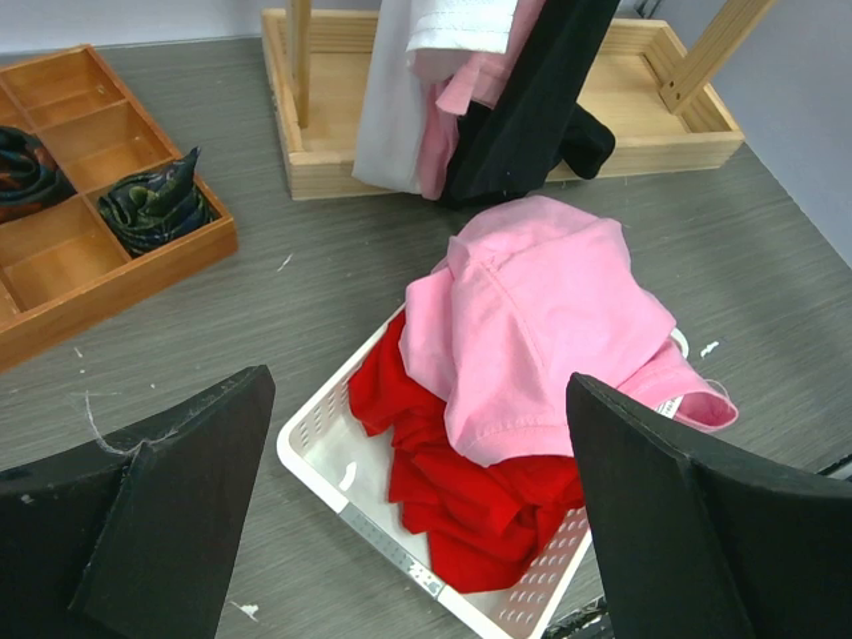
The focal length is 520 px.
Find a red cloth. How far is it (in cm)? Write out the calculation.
Pixel: (489, 519)
Edges: (348, 384), (542, 549)
Apparent size = sqrt((542 - 348)^2 + (549 - 384)^2) = 255 px
Real size: about 19.0 cm
Depth = focal length * real size / apparent size = 520 * 19.0 / 255 = 38.7 cm
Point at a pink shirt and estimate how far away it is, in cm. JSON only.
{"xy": [534, 300], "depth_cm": 33.1}
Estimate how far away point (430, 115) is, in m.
0.419
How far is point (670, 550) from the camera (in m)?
0.088
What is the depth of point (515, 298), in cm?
32.1
